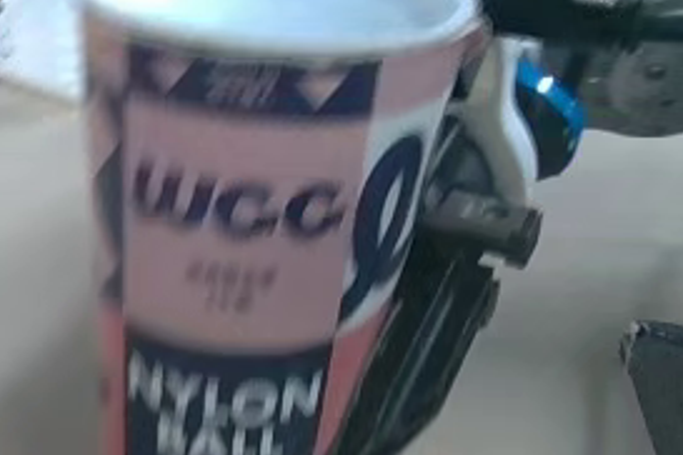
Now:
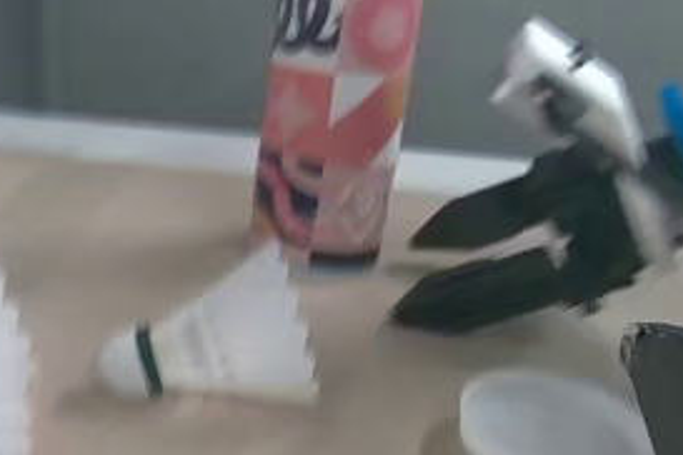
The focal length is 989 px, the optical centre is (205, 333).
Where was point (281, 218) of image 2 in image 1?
out of view
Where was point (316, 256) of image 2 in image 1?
hidden
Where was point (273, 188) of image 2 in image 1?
out of view
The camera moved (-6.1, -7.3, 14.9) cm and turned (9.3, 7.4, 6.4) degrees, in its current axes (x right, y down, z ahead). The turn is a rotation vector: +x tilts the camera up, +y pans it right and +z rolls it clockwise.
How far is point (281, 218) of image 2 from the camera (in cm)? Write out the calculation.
Same point in image 1: out of view, so can't triangulate
Depth ≈ 47.7 cm
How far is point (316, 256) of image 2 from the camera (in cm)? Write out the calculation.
Same point in image 1: hidden, so can't triangulate
Depth ≈ 47.4 cm
